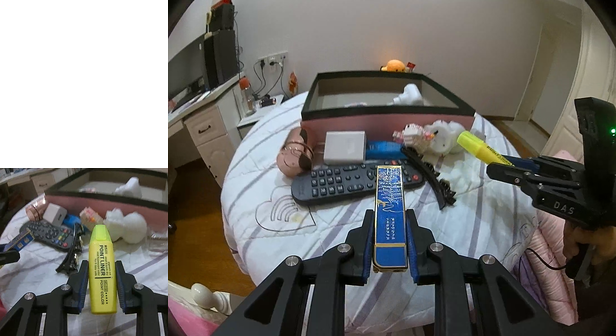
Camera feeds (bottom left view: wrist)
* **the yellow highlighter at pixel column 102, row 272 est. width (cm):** 2.3
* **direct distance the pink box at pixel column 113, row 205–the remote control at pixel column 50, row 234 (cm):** 12.4
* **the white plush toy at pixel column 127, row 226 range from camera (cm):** 17.2
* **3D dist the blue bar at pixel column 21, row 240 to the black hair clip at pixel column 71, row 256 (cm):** 8.0
